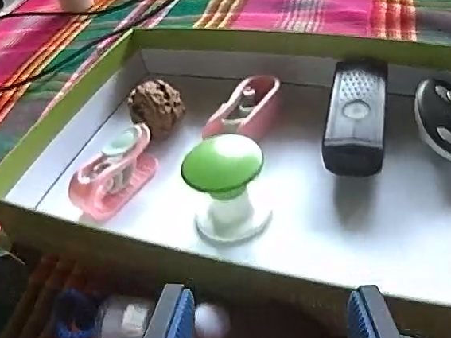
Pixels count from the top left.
Given a 0.013 m finger opening, is the black remote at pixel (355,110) narrow enough?
(a) Yes (b) No
Answer: b
Which way must the black remote move to be centred horizontally in the photo, right or left?
(a) left (b) right
Answer: a
